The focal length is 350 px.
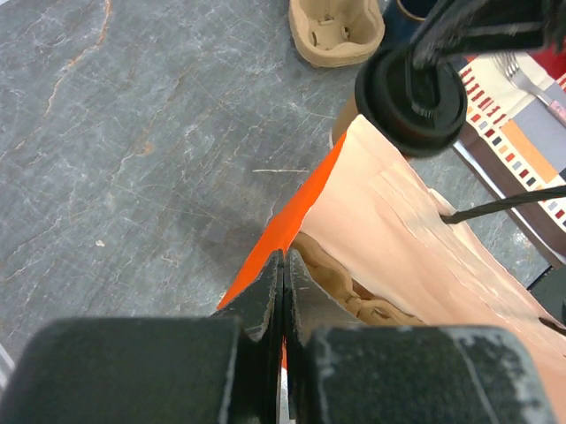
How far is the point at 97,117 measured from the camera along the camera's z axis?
42.8cm

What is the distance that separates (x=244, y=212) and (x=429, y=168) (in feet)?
0.81

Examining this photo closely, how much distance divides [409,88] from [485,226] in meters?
0.28

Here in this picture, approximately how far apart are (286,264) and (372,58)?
7.59 inches

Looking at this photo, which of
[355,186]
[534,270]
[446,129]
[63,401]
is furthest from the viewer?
[534,270]

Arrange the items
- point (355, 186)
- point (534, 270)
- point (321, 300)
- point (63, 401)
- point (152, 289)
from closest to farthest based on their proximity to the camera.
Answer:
1. point (63, 401)
2. point (321, 300)
3. point (355, 186)
4. point (152, 289)
5. point (534, 270)

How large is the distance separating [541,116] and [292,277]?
1.716 ft

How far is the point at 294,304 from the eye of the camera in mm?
88

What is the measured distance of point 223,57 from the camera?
451 millimetres

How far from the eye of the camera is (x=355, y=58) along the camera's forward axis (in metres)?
0.41

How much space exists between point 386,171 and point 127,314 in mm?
360

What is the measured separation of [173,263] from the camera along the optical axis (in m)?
0.41

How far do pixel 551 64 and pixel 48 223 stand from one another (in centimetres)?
69.4

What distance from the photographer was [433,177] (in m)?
0.45

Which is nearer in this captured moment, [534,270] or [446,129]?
[446,129]

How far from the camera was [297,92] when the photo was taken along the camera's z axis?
0.45 m

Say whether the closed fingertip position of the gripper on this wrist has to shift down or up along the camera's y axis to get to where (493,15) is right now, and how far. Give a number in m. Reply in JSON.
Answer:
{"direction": "up", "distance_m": 0.134}

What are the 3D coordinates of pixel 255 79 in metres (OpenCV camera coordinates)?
(-0.043, -0.173, 0.450)

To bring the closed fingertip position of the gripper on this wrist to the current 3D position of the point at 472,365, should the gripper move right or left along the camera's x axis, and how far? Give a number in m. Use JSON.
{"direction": "right", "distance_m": 0.018}

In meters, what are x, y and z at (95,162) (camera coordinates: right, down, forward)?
(-0.235, -0.061, 0.420)

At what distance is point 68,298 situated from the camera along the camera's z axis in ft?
1.30

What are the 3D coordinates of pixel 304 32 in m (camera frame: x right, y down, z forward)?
(0.019, -0.211, 0.401)

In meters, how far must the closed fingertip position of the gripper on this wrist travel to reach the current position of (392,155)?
0.07

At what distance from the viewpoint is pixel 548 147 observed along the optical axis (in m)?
0.47

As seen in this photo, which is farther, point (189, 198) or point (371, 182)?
point (189, 198)

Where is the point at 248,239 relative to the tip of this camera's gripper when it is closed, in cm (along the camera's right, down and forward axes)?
(-4.7, 1.4, 27.2)
